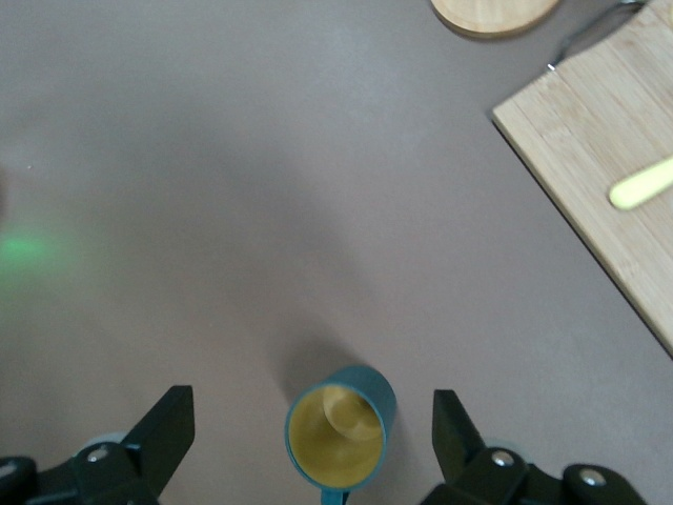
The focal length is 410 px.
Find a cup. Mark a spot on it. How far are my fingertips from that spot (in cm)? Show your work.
Where the fingertips would meet: at (314, 411), depth ~ 16.4 cm
Cup: at (339, 440), depth ~ 37.1 cm
Forward = object depth - fingertip depth = 37.1 - 16.4 = 20.7 cm
Right of the fingertips ~ 1.0 cm
Down from the fingertips ~ 10.5 cm
Straight-line distance = sqrt(forward**2 + right**2 + down**2) = sqrt(20.7**2 + 1.0**2 + 10.5**2) = 23.2 cm
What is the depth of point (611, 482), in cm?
9.3
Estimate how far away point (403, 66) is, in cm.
42.2
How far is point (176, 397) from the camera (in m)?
0.138
